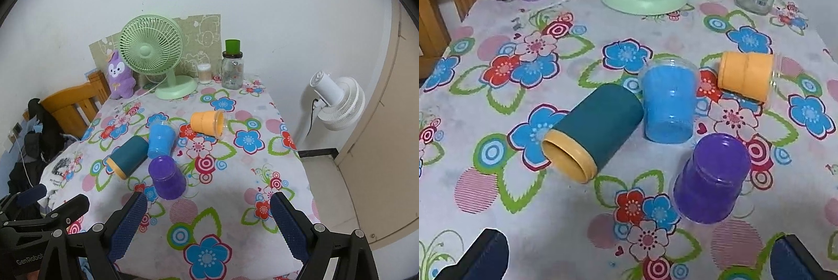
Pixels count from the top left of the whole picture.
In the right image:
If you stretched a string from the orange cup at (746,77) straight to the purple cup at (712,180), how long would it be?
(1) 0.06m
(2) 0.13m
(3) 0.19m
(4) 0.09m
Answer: (3) 0.19m
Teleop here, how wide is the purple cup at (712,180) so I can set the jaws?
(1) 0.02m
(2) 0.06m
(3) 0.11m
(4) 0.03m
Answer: (2) 0.06m
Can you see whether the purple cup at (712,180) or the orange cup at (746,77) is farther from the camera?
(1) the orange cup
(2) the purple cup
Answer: (1) the orange cup
